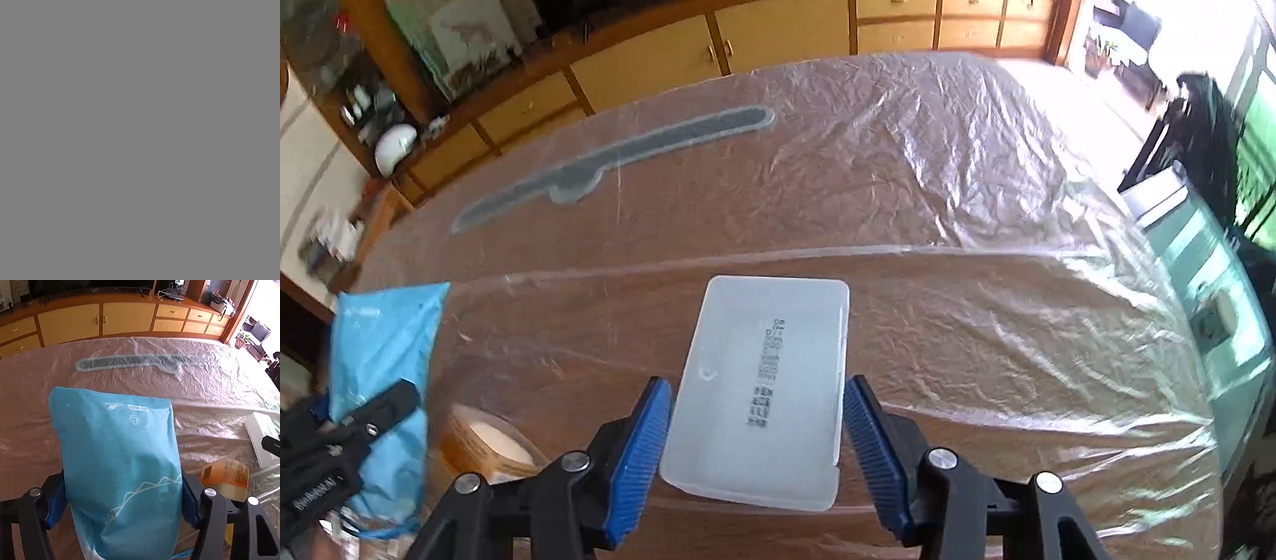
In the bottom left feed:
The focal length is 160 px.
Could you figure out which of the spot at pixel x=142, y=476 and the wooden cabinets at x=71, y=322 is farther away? The wooden cabinets at x=71, y=322.
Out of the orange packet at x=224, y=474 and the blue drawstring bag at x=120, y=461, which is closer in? The blue drawstring bag.
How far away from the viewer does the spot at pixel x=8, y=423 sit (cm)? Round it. 14 cm.
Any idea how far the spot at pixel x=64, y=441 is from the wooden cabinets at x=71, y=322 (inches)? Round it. 57 in.
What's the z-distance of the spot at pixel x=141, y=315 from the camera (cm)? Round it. 138 cm.
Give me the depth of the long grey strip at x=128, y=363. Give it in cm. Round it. 22 cm.
